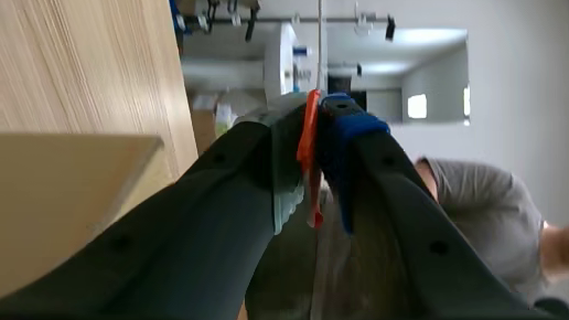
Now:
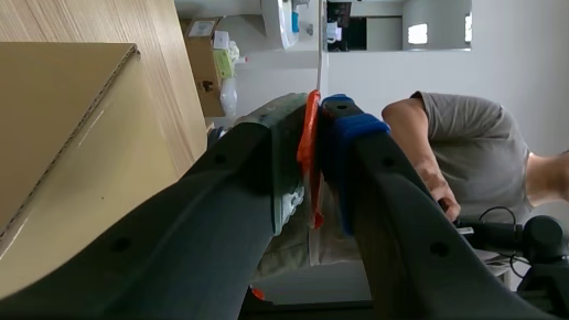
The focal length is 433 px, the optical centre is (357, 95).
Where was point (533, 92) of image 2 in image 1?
[534, 165]
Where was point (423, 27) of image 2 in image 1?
[423, 98]
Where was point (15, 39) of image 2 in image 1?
[41, 120]
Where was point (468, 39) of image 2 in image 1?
[466, 112]
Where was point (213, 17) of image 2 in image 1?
[217, 90]
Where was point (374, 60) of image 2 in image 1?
hidden
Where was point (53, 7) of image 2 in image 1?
[77, 89]
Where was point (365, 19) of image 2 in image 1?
[365, 93]
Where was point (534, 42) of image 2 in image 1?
[532, 116]
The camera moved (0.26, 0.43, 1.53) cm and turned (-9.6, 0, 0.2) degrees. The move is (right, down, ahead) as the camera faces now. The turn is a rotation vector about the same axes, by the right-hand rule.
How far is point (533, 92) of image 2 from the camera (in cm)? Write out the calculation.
In image 1: (534, 165)
Lens distortion: small
Without the rotation = (534, 165) rotated by (9.6, 0, -0.2) degrees = (532, 91)
Parallax in x = 532 − 533 = -1 px, too small to triangulate
Depth ≈ 251.4 cm
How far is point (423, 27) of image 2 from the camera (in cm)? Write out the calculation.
In image 1: (423, 98)
Lens distortion: small
Without the rotation = (423, 98) rotated by (9.6, 0, -0.2) degrees = (424, 25)
Parallax in y = 25 − 27 = -2 px, too small to triangulate
Depth ≈ 266.8 cm
